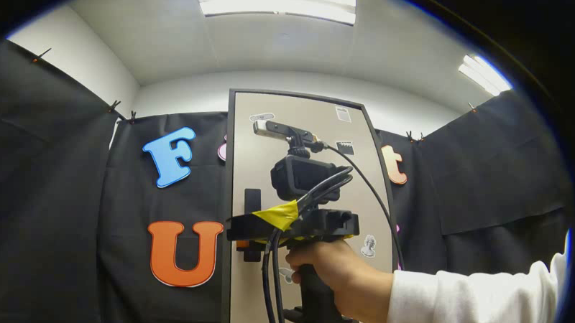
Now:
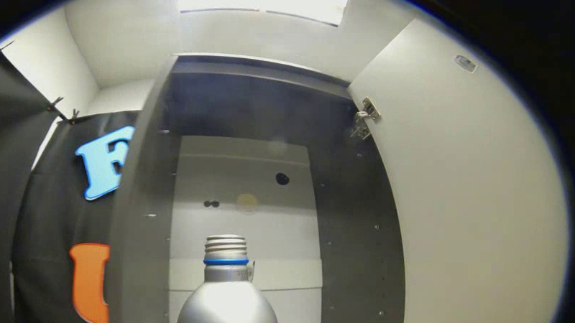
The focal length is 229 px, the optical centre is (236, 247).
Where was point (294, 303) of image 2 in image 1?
hidden
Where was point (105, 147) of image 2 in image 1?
[168, 145]
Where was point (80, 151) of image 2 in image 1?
[146, 147]
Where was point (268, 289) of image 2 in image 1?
hidden
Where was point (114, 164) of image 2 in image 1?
[178, 158]
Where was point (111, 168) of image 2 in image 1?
[176, 162]
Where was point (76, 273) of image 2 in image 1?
[153, 245]
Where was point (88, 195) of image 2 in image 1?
[159, 184]
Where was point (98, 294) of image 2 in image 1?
[172, 261]
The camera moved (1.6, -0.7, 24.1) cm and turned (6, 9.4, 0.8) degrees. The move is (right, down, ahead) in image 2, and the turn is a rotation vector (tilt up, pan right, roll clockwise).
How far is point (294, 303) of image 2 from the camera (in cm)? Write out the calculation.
In image 1: hidden, so can't triangulate
Depth by eye ≈ 47.2 cm
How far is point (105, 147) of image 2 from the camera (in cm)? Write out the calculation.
In image 1: (168, 145)
Lens distortion: too large to triangulate
Depth by eye ≈ 70.0 cm
